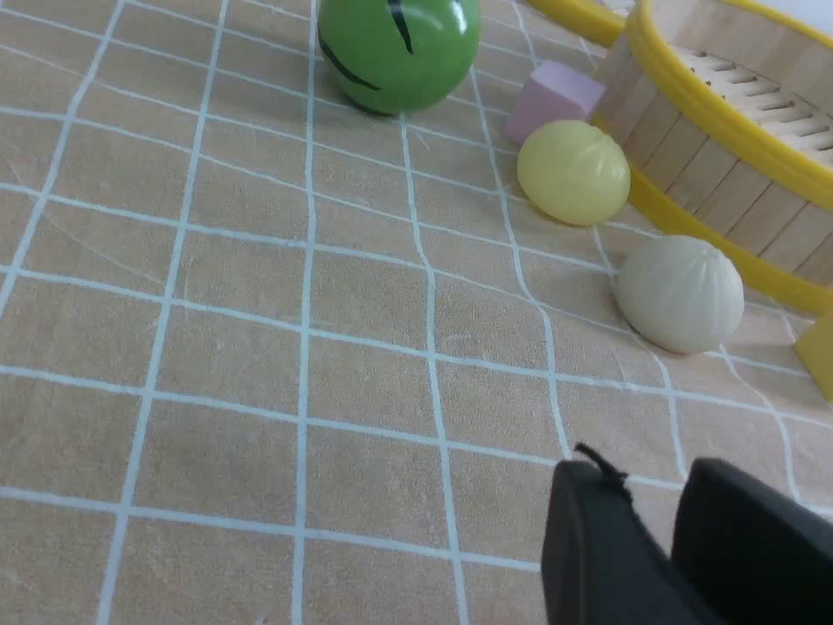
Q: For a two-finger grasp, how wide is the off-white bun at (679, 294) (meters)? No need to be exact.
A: 0.05 meters
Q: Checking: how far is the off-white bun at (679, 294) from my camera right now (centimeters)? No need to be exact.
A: 33 centimeters
